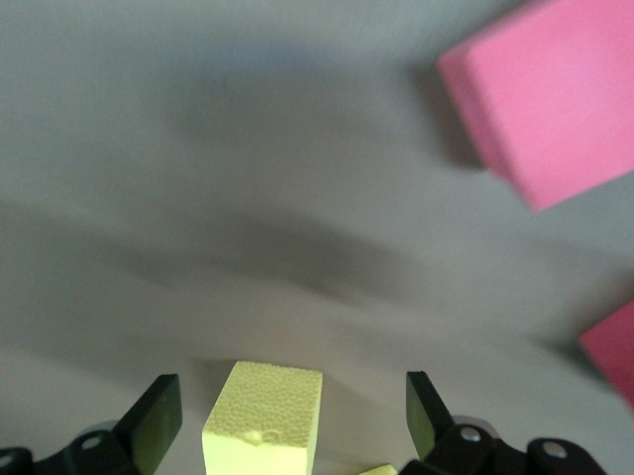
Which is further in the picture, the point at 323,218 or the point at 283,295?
the point at 283,295

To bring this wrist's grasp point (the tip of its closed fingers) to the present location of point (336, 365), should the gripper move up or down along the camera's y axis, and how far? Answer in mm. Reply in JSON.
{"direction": "down", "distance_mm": 22}

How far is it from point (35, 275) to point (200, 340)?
0.119m

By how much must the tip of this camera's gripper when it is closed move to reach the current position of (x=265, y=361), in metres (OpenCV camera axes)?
(-0.025, 0.022, 0.090)

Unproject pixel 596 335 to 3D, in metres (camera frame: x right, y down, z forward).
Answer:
(0.149, 0.052, 0.203)

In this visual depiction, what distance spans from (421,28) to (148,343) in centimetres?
25.0

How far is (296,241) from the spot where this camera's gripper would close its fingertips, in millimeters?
77

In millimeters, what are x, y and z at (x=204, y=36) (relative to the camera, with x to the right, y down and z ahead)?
(-54, -95, 178)

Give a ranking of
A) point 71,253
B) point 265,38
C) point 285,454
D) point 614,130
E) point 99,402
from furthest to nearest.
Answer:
point 99,402 > point 71,253 > point 285,454 > point 265,38 > point 614,130

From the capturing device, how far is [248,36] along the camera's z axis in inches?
6.91

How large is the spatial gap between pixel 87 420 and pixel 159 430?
0.772 feet

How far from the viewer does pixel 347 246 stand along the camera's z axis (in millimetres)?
211

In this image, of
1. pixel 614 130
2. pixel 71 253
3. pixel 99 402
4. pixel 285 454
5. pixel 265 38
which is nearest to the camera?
pixel 614 130

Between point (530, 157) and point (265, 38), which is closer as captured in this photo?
point (530, 157)

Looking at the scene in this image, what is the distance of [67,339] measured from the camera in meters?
0.273

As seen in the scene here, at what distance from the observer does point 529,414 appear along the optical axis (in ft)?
0.782

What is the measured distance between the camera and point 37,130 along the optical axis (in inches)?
8.28

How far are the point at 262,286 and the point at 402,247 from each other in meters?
0.086

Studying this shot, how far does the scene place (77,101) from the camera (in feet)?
0.657

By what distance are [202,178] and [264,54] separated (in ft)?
0.235

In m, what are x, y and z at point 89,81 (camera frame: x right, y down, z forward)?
(-0.118, -0.081, 0.195)

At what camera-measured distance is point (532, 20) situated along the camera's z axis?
11.0cm

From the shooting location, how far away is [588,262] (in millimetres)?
195

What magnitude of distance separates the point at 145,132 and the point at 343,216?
0.114 metres

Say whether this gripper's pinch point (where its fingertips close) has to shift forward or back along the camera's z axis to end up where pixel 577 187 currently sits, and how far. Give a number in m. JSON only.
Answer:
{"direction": "back", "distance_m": 0.038}

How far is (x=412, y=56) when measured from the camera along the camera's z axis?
169 mm
